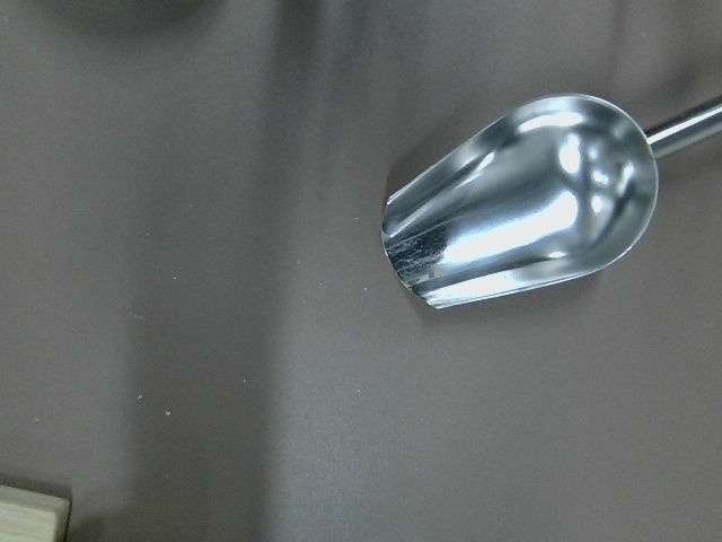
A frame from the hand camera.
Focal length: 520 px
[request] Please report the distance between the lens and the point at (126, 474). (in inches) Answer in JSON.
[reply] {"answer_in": 13}
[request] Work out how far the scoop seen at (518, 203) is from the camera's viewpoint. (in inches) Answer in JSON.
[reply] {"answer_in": 12}
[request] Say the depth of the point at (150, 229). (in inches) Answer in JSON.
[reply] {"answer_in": 12}
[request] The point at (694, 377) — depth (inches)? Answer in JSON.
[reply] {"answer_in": 13}
